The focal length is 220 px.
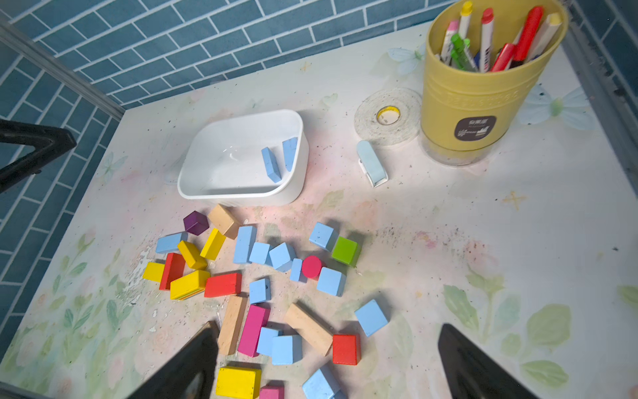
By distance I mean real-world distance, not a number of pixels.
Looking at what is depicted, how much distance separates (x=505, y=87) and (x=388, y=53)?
0.326 meters

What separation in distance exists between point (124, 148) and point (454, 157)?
854mm

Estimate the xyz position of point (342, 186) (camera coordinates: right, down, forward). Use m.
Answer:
(0.035, -0.033, 0.387)

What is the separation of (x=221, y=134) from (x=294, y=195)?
23.0 cm

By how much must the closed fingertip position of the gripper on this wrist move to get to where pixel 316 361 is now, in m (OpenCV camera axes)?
(-0.008, 0.143, 0.206)

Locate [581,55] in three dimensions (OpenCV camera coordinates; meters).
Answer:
(0.403, -0.221, 0.348)

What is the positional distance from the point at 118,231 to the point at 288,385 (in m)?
0.519

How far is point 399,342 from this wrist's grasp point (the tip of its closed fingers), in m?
0.235

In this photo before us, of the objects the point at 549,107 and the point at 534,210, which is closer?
the point at 534,210

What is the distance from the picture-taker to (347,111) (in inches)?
17.68

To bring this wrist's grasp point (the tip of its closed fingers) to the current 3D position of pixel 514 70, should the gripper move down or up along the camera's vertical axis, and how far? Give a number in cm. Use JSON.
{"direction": "up", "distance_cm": 16.6}

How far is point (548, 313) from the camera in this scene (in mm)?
249

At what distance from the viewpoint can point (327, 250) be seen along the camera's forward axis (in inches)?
13.44

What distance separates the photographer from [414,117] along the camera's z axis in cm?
38.5

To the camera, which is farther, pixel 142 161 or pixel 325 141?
pixel 142 161

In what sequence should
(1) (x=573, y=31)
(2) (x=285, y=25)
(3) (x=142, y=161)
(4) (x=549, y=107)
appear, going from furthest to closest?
1. (3) (x=142, y=161)
2. (2) (x=285, y=25)
3. (1) (x=573, y=31)
4. (4) (x=549, y=107)

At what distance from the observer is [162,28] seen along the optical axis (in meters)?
0.545

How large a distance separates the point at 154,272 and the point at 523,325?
1.884ft

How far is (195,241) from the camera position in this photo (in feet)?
1.459

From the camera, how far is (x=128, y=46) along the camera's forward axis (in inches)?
23.20

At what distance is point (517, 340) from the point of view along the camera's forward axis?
24.9 cm

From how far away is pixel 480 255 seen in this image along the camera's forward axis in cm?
28.9

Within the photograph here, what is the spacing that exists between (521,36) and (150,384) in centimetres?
37.8

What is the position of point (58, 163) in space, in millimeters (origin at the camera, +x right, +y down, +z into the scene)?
(-740, -114, 628)

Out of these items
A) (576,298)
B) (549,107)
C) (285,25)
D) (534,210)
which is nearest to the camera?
(576,298)

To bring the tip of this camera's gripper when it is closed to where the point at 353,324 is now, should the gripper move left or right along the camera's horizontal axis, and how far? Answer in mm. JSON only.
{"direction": "right", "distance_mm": 42}

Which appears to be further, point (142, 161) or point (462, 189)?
point (142, 161)
